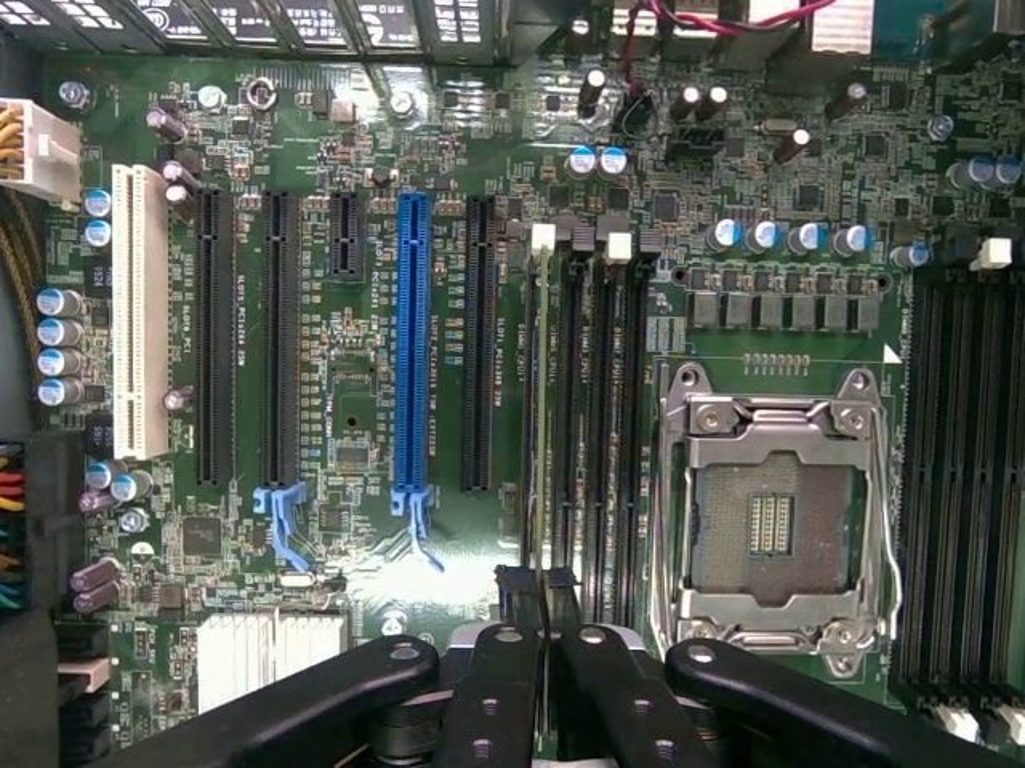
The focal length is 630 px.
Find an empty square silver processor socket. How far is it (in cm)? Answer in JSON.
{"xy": [777, 511], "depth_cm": 20.2}
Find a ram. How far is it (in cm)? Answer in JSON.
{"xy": [542, 416], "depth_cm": 19.9}
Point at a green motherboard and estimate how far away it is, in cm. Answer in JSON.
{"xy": [354, 400], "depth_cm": 19.9}
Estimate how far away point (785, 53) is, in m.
0.18
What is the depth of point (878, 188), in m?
0.20
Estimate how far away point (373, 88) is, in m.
0.19
